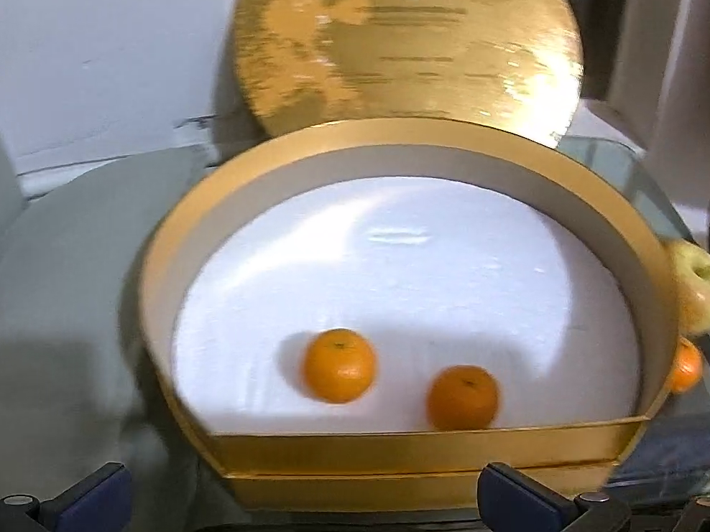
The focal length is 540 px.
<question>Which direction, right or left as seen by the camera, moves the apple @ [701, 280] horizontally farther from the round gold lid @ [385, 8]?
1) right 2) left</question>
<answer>1) right</answer>
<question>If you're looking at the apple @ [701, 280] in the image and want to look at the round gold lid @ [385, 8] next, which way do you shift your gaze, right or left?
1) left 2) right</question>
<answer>1) left</answer>
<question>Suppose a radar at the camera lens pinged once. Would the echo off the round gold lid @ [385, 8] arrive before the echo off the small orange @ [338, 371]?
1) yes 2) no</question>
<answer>2) no</answer>
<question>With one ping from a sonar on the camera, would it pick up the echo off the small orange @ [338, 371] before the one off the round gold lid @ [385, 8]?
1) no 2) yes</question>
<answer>2) yes</answer>
